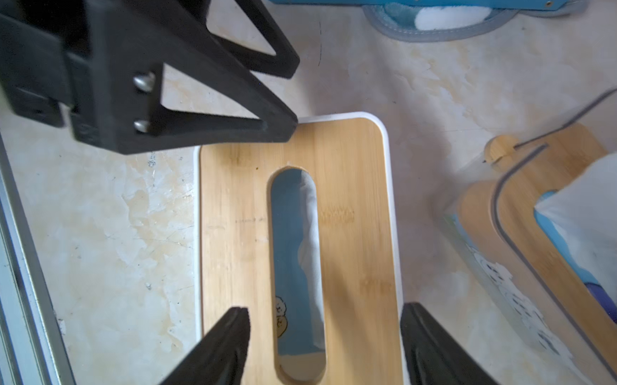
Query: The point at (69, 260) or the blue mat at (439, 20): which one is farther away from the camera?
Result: Looks like the point at (69, 260).
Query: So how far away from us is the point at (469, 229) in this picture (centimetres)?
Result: About 17.0 centimetres from the camera.
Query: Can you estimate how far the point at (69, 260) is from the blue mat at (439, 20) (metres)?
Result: I get 0.461 metres.
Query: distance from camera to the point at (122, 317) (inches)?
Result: I'd estimate 10.4 inches.
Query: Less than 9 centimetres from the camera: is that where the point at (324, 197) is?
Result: No.
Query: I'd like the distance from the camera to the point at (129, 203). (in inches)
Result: Its depth is about 10.7 inches.
